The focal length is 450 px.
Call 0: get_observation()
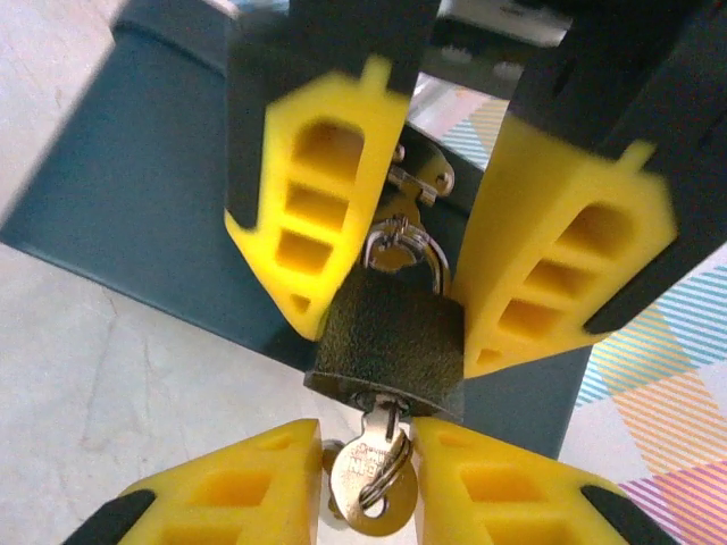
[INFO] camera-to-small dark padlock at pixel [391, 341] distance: 3.4 in
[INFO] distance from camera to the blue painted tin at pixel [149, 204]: 4.2 in
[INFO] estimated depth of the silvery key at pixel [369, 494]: 3.3 in
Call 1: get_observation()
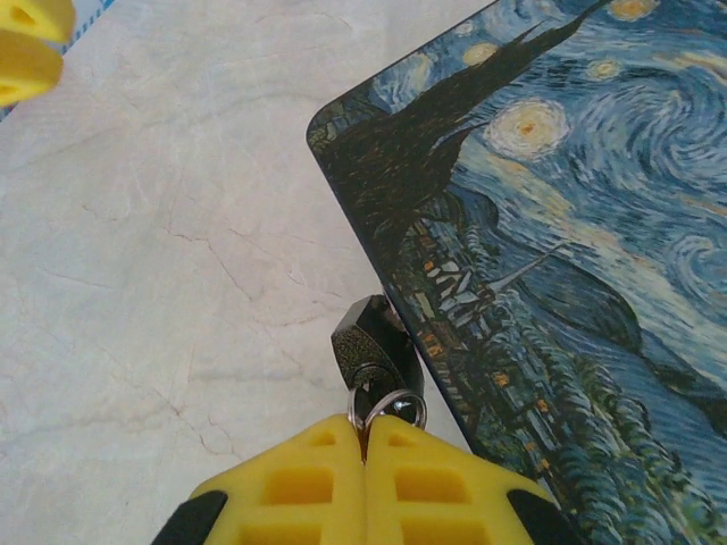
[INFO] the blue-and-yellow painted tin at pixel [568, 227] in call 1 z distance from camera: 4.4 in
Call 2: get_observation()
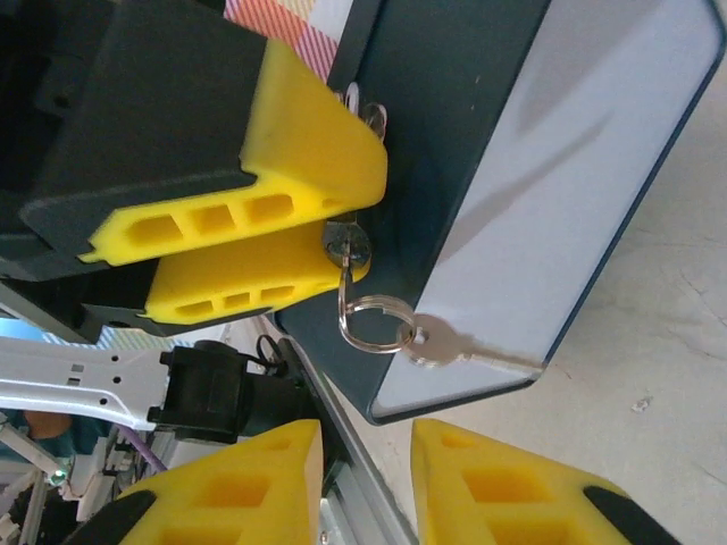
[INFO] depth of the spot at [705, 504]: 7.3 in
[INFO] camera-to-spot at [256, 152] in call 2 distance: 3.2 in
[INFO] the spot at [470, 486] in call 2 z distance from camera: 2.8 in
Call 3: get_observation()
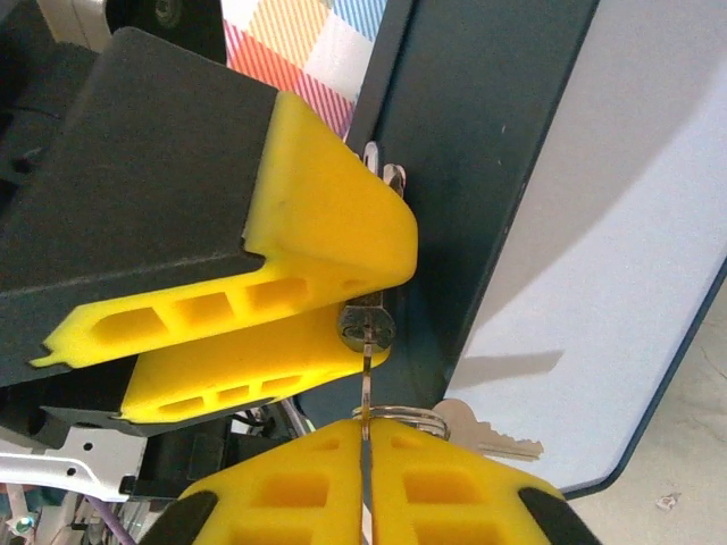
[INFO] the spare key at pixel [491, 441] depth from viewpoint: 4.2 in
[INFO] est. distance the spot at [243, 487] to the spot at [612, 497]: 8.5 in
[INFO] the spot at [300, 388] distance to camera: 4.5 in
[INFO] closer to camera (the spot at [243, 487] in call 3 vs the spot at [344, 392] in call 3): the spot at [243, 487] in call 3
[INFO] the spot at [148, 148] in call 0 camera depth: 4.3 in
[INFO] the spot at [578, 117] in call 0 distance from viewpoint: 2.6 in
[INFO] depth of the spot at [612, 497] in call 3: 8.4 in
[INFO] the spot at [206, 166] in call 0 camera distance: 4.5 in
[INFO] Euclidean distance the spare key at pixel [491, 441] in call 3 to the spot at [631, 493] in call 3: 6.0 in
